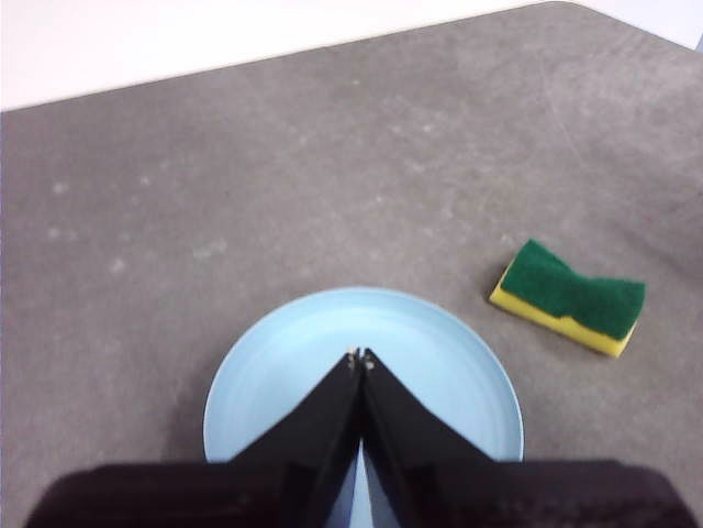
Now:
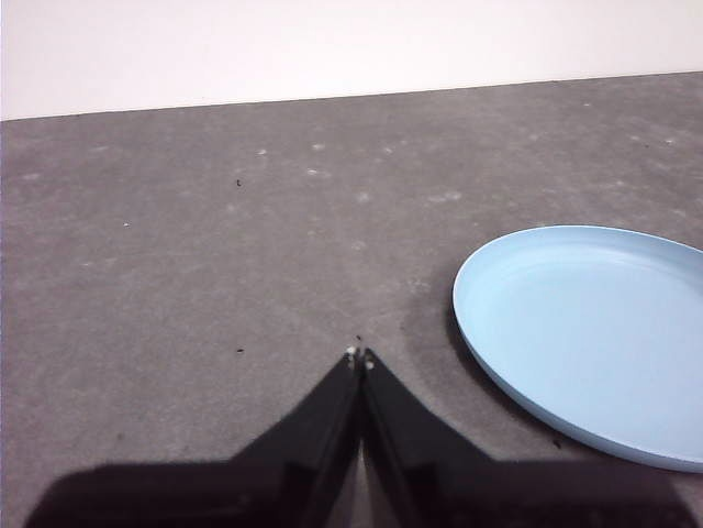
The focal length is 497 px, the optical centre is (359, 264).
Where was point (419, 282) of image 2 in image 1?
[181, 385]
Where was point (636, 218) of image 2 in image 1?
[389, 245]
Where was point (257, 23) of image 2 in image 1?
out of view
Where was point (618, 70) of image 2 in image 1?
[387, 28]
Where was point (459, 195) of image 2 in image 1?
[225, 243]
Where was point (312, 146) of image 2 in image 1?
[53, 189]
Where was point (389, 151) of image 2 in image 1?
[147, 183]
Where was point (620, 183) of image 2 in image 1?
[379, 198]
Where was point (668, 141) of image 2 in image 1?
[425, 130]
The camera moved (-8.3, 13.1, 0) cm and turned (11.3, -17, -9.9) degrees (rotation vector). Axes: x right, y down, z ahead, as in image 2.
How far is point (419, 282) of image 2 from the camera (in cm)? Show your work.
Same point in image 1: (181, 385)
Lens distortion: small
Corrected for the turn = (181, 385) rotated by (-11.3, 17, 9.9) degrees = (303, 463)
Shift in y = 463 - 282 = 181 px
Pixels from centre = 463 - 264 = 199 px
Depth = (focal length * move down - pixels from centre * move ahead) / shift = (497 * 13.1 - 199 * 0) / 181 = (6510.7 - 0) / 181 = 6510.7 / 181 = 36.0 cm
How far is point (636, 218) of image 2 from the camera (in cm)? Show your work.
Same point in image 1: (389, 245)
Lens distortion: small
Corrected for the turn = (389, 245) rotated by (-11.3, 17, 9.9) degrees = (540, 365)
Shift in y = 365 - 218 = 147 px
Pixels from centre = 365 - 264 = 101 px
Depth = (focal length * move down - pixels from centre * move ahead) / shift = (497 * 13.1 - 101 * 0) / 147 = (6510.7 - 0) / 147 = 6510.7 / 147 = 44.3 cm
